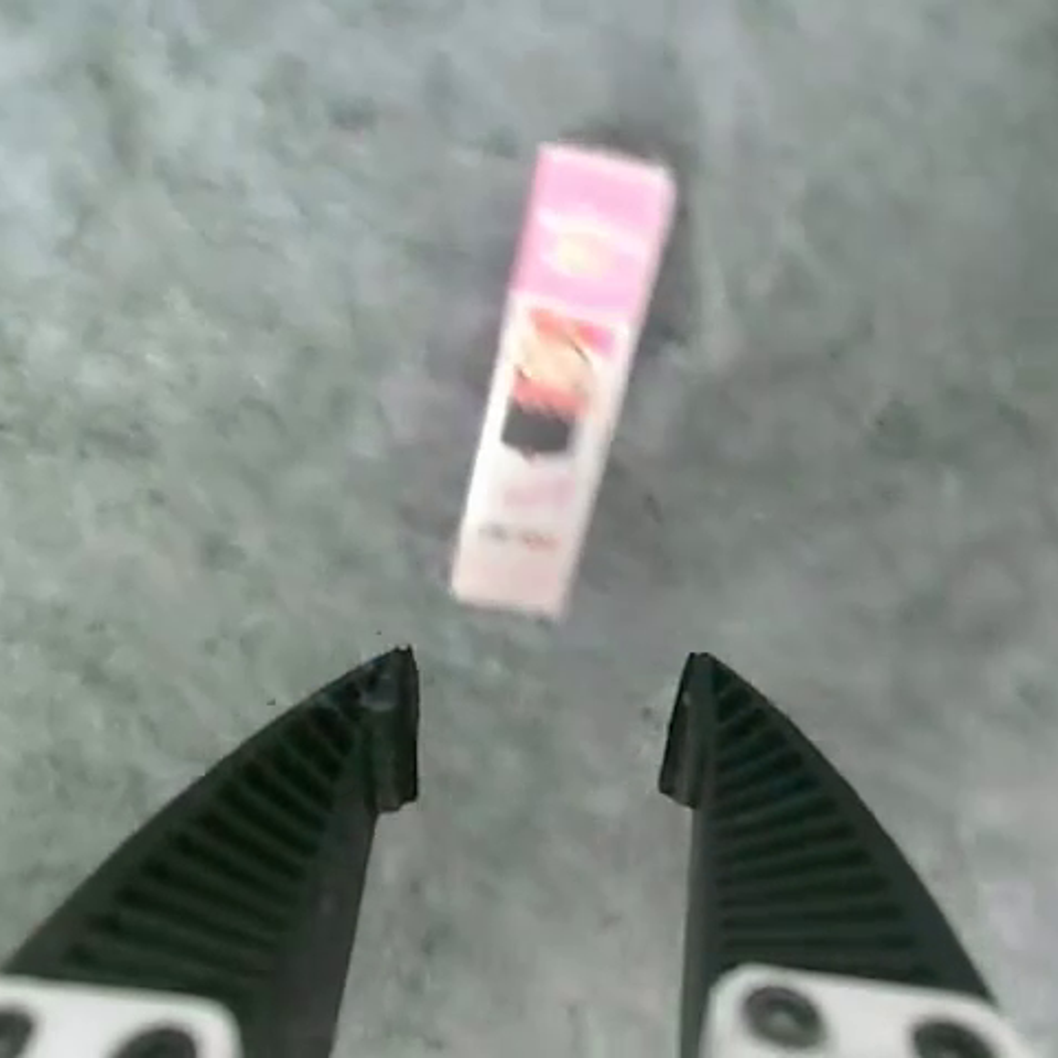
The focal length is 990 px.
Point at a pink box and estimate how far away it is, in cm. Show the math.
Location: (602, 208)
Edges: (512, 608), (612, 154)
Apparent size = sqrt((612 - 512)^2 + (608 - 154)^2) = 465 px
True size: about 6.2 cm
Depth = focal length * true size / apparent size = 990 * 6.2 / 465 = 13.2 cm
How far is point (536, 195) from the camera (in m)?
0.124
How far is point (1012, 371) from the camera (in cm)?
14.7
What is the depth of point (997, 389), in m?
0.148
